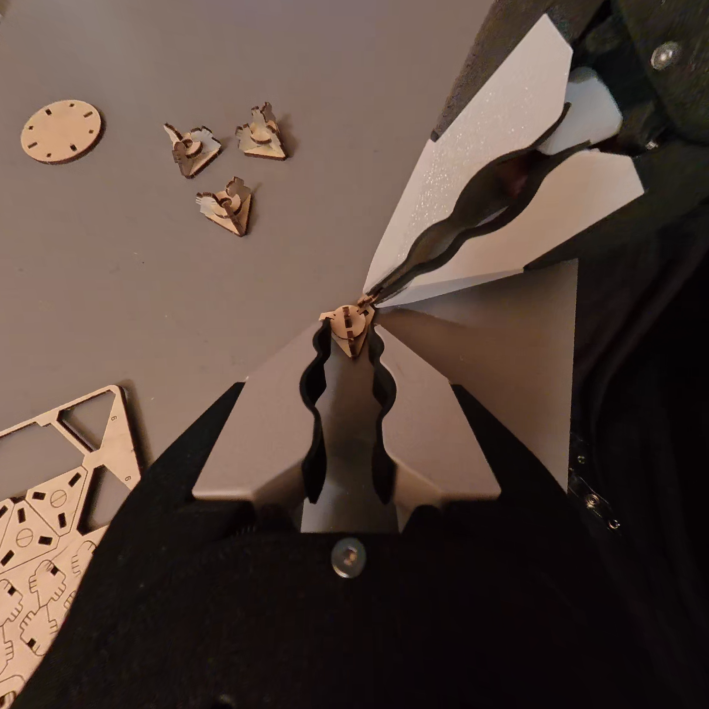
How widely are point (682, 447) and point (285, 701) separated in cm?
23.9

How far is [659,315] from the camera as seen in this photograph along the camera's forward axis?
22.0 centimetres

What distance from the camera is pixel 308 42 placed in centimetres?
21.8

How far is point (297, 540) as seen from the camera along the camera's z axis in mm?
52

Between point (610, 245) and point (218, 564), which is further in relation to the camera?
point (610, 245)

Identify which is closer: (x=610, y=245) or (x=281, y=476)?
(x=281, y=476)

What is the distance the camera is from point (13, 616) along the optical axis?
12.7 centimetres

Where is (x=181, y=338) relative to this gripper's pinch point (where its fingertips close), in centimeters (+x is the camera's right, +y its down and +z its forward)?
(-9.5, 0.6, 1.0)

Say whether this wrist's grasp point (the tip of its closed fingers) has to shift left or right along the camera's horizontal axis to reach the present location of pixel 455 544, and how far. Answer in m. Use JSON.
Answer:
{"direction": "right", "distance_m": 0.018}

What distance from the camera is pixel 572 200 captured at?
0.105 m

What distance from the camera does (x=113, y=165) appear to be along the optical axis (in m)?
0.194

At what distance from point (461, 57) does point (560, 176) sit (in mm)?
181

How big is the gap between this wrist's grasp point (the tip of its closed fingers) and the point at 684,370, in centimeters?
20.9

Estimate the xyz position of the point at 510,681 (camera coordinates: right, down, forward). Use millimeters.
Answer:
(20, 42, 38)

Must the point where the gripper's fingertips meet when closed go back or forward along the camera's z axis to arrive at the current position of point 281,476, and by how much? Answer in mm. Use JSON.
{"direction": "back", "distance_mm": 86}

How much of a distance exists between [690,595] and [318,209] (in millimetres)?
298

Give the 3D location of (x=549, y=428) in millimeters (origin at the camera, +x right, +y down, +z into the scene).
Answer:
(95, 36, 144)

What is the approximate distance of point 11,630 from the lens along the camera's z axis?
0.412 ft

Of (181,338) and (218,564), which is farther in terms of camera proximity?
(181,338)

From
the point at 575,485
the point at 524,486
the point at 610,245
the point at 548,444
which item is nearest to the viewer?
the point at 524,486

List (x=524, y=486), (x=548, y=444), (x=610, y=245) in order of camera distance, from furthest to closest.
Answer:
(x=548, y=444), (x=610, y=245), (x=524, y=486)

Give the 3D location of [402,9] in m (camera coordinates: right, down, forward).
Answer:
(0.036, -0.259, 0.223)

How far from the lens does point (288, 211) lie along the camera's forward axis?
182 mm

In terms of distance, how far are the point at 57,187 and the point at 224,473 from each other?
244 mm

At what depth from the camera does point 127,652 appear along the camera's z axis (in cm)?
4.0

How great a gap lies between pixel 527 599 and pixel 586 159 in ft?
0.414

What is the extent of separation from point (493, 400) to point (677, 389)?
0.134 meters
